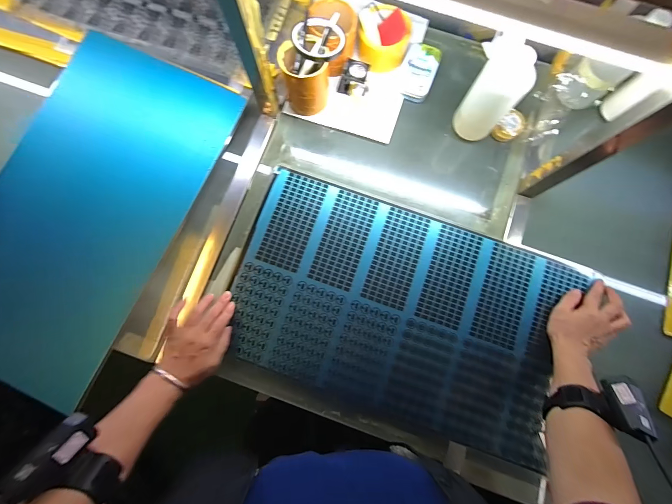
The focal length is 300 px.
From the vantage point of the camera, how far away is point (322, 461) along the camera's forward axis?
0.285 m

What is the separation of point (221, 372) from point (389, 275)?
12.88 inches

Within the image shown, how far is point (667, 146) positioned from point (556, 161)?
0.342 metres

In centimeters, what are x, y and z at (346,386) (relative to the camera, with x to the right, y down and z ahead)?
(1.7, 22.7, 50.8)

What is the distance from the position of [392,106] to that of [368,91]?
0.059m

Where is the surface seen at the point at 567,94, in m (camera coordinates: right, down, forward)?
(0.434, -0.295, 0.565)

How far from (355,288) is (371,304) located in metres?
0.039

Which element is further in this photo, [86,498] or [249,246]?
[249,246]

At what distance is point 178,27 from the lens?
1.965 feet

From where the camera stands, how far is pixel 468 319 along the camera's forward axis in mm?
527

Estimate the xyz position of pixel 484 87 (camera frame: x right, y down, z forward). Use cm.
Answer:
(23.9, -26.5, 48.5)

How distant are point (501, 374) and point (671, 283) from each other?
0.369m

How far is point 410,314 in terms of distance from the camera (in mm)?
526

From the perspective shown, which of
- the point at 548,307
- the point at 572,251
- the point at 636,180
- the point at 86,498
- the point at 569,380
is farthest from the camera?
the point at 572,251

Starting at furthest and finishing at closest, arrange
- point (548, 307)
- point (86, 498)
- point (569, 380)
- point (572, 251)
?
point (572, 251) > point (548, 307) > point (569, 380) > point (86, 498)

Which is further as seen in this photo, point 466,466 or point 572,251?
point 572,251

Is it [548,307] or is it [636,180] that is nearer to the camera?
[548,307]

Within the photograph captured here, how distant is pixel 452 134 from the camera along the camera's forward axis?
584 mm

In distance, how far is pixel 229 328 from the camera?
503mm

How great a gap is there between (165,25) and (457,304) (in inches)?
30.61

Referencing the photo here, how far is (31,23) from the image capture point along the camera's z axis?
0.597 m

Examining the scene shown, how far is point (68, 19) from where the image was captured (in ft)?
1.964

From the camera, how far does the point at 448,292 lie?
0.531 meters
